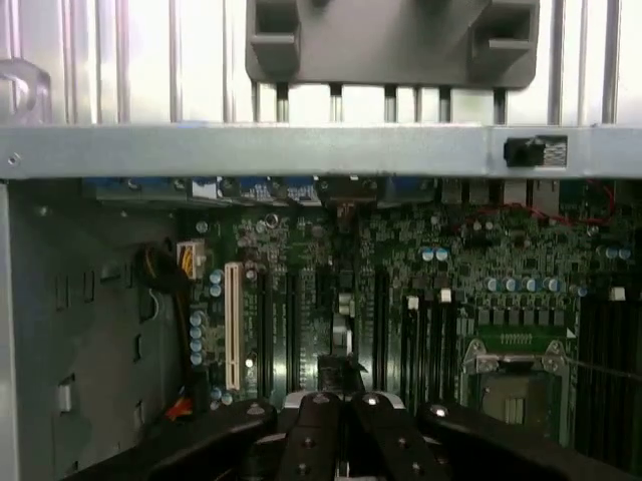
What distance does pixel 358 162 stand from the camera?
0.406 ft

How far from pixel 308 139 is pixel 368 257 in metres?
0.162

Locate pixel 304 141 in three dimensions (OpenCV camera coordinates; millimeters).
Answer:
(-5, -32, 124)

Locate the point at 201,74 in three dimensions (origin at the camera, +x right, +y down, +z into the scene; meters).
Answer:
(-0.088, -0.127, 0.292)

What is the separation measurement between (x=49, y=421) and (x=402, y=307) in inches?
8.14

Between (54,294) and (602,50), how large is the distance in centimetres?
37.4

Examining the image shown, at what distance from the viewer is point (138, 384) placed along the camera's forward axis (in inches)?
8.86

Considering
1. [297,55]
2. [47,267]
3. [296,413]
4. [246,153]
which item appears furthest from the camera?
[297,55]

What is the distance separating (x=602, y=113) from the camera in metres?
0.286

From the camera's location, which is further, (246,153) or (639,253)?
(639,253)

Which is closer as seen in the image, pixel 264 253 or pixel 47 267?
pixel 47 267

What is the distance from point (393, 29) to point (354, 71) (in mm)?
41

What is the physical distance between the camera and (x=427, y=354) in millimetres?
277

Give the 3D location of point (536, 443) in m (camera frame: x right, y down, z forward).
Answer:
(0.047, 0.043, 0.085)

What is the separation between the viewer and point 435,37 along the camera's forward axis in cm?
28.2

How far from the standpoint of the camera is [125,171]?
125 mm

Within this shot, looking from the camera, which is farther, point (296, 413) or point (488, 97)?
point (488, 97)

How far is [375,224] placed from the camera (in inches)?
10.84

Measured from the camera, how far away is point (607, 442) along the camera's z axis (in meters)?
0.276

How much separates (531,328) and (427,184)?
173mm

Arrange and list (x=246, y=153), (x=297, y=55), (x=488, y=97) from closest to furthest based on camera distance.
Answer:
(x=246, y=153) < (x=297, y=55) < (x=488, y=97)

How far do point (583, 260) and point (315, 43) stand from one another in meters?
0.244

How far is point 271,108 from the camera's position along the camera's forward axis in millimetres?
293
